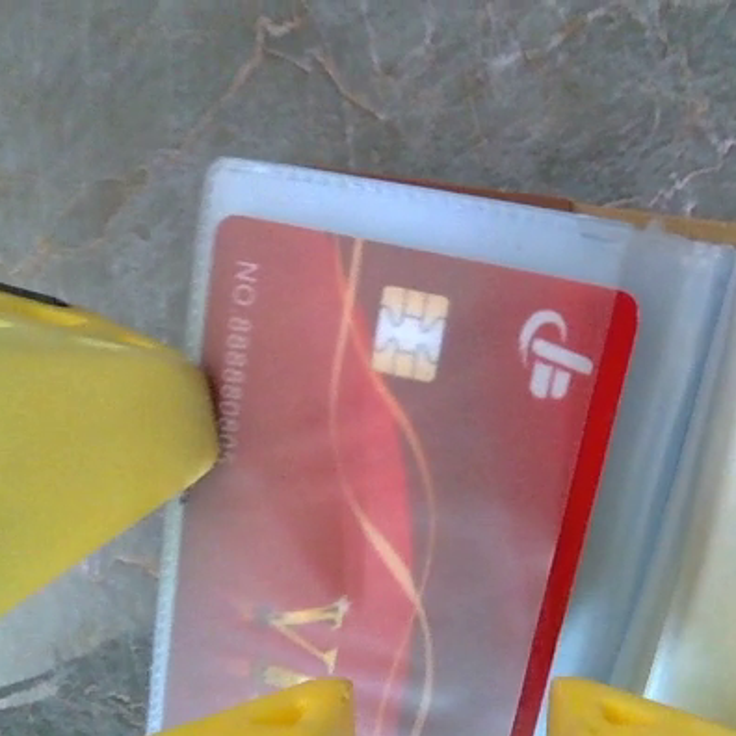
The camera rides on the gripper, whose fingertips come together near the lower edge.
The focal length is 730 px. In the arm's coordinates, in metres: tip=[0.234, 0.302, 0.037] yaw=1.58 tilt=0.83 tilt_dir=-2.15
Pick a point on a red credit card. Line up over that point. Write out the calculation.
Red credit card: at (407, 560)
Going straight down, the gripper lands at: (452, 713)
Offset right in the picture ≈ -0.003 m
Offset up in the picture ≈ 0.020 m
Picture right, in the arm's axes = (cos(yaw), sin(yaw)) = (cos(1.58), sin(1.58)) = (-0.009, 1.000)
Picture up, in the arm's axes = (-sin(yaw), cos(yaw)) = (-1.000, -0.009)
Move = offset right × picture right + offset up × picture up = -0.003 × (-0.009, 1.000) + 0.020 × (-1.000, -0.009) = (-0.020, -0.003) m
Goal = tip + move = (0.234, 0.302) + (-0.020, -0.003) = (0.214, 0.299) m
Length of the move = √((-0.020)² + (-0.003)²) = 0.02022 m
Already lined up (within 0.02 m)? 0.02022 ≥ 0.02, so no
